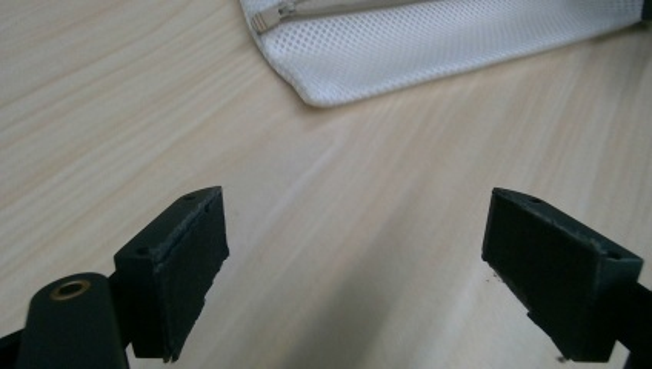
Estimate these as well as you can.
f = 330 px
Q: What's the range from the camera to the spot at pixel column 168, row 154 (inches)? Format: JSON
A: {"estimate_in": 6.3}
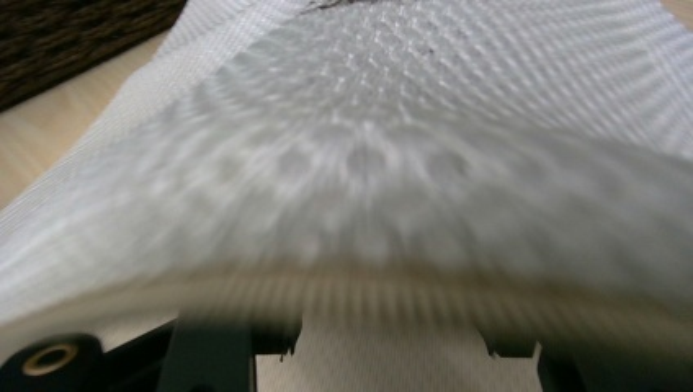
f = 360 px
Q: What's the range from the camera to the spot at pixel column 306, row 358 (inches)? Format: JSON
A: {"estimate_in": 3.7}
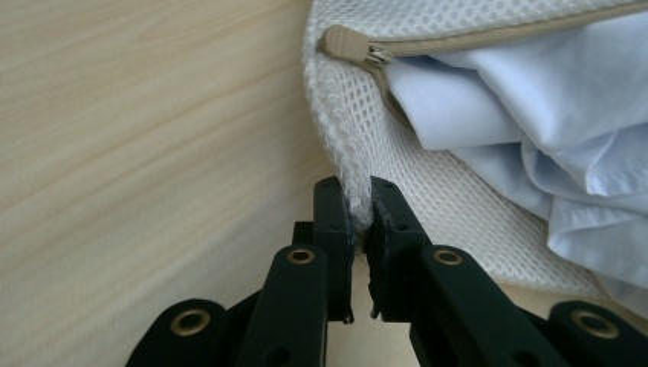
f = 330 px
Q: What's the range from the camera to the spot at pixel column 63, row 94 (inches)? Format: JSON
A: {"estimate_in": 5.6}
